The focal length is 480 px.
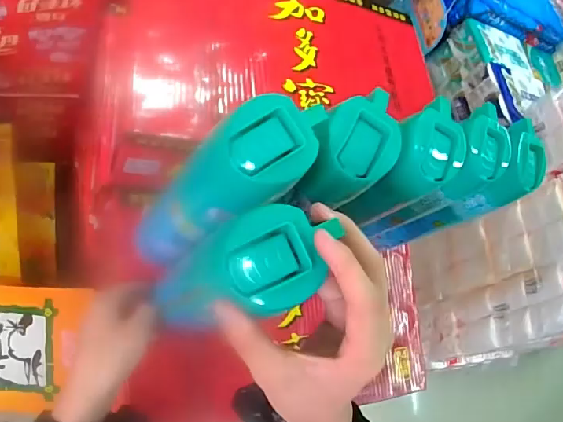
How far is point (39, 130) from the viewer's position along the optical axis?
1.012 metres

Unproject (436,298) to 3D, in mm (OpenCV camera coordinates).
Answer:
(470, 259, 1384)

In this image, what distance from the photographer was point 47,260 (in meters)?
1.036

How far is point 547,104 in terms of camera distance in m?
1.101

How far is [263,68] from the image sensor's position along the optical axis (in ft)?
1.675

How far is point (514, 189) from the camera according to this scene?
420 millimetres

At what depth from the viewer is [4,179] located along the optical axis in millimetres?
844

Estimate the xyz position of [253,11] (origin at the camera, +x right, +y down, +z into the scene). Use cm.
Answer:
(-2.7, -23.3, 53.3)

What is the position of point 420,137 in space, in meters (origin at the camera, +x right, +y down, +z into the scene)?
(0.105, -0.053, 0.347)

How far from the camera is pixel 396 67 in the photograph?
61.5cm

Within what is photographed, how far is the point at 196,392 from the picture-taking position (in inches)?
18.94

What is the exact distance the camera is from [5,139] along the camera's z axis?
2.824 feet
